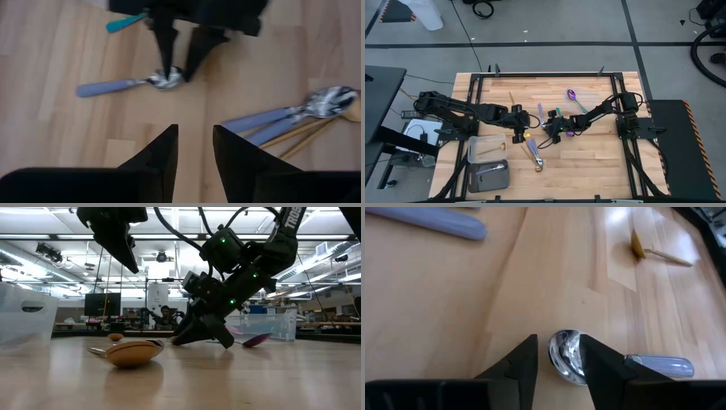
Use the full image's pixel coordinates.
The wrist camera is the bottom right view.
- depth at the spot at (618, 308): 0.166m
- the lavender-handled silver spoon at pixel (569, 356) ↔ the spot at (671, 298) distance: 0.190m
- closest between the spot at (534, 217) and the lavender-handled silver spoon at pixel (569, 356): the lavender-handled silver spoon at pixel (569, 356)
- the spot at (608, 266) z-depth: 0.185m
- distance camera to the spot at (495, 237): 0.132m
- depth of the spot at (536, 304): 0.125m
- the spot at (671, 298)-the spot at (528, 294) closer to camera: the spot at (528, 294)
